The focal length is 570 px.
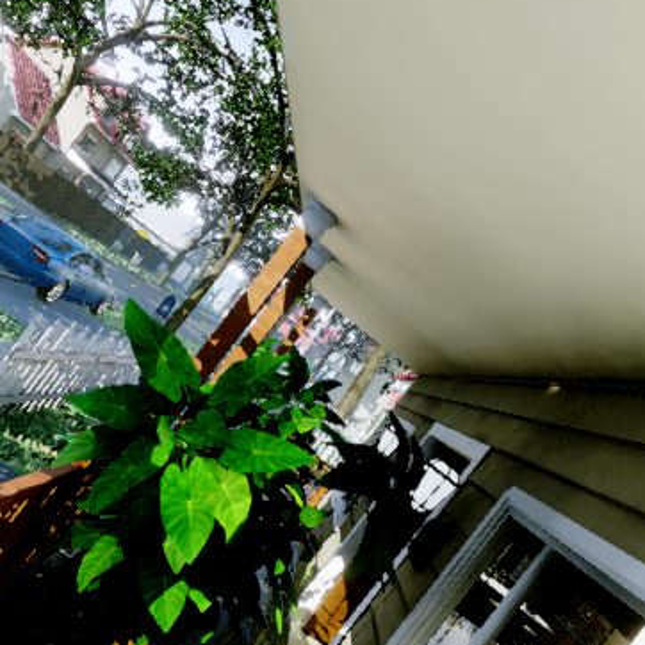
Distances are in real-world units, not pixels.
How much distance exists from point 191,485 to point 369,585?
3511 mm

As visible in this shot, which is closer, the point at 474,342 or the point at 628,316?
the point at 628,316

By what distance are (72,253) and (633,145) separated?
13.2 meters

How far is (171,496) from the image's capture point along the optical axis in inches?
79.6

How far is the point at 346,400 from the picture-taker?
37464 millimetres

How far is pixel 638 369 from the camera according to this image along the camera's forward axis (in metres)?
2.32

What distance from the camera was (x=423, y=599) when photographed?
9.01 feet

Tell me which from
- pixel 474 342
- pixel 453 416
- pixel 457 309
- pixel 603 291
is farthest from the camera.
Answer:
pixel 453 416

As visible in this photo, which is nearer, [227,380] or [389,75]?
[389,75]

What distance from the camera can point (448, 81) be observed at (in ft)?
5.33

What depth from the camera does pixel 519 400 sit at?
366 cm

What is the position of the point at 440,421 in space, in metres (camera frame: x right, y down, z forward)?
(1.10, 0.93, 5.08)

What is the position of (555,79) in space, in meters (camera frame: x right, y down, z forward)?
(0.52, -0.53, 1.32)

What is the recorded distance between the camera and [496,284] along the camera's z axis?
8.81ft

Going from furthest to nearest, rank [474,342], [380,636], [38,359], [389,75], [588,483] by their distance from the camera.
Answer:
[38,359] > [474,342] > [380,636] > [588,483] > [389,75]

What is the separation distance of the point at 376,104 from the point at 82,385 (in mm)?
6798

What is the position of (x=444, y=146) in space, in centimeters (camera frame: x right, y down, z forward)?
(41, -56, 194)

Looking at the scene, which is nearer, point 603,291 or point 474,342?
point 603,291

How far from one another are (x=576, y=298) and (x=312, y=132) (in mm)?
1382

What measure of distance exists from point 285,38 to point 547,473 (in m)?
2.12

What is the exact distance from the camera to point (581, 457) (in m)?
2.40

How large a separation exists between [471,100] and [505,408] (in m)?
2.59

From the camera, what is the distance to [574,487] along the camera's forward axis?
2.29m
